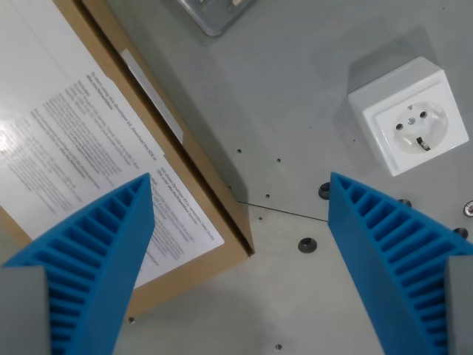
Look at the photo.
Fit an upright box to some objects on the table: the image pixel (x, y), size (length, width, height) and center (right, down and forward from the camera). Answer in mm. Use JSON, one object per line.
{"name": "white power socket", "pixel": [410, 116], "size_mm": [65, 61, 51], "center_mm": [130, -49, 350]}

